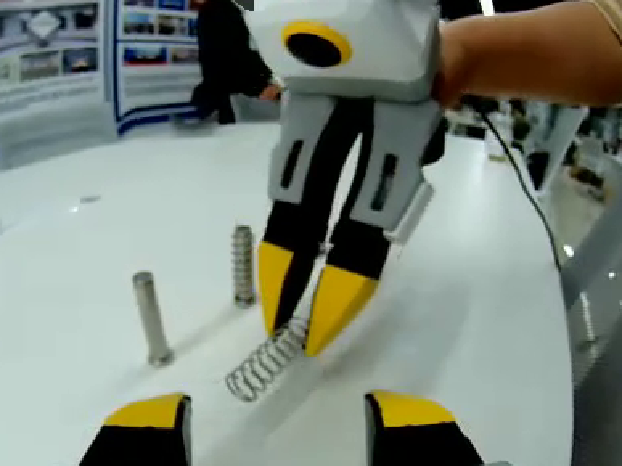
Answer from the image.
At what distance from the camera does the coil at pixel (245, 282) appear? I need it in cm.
About 23.2 cm.

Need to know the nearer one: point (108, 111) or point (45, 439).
Point (45, 439).

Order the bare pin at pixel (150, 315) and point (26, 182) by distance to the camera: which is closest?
The bare pin at pixel (150, 315).

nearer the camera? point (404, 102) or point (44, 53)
Point (404, 102).

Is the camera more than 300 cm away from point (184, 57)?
No.

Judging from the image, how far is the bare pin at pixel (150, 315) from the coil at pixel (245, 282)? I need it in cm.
About 8.0 cm.

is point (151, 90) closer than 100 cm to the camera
No.

